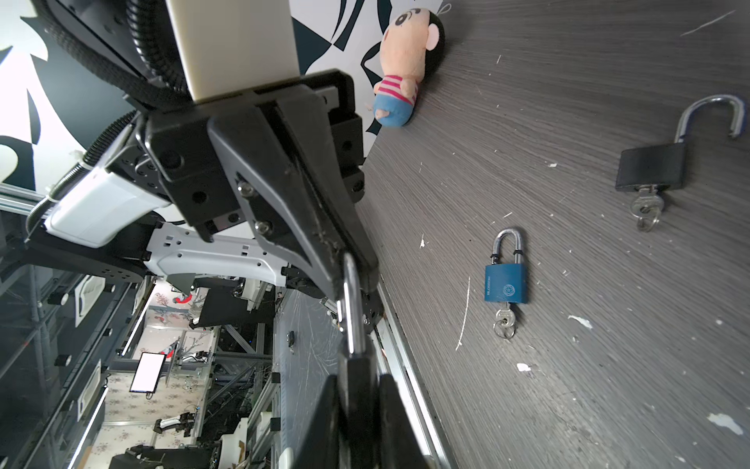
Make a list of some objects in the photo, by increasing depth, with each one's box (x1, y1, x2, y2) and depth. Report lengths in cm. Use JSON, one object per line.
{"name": "silver key", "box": [630, 186, 664, 231], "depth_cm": 18.5}
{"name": "blue padlock", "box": [485, 228, 527, 303], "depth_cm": 25.0}
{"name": "silver key", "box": [493, 302, 516, 339], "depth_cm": 25.2}
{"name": "plush doll", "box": [373, 8, 445, 127], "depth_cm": 42.2}

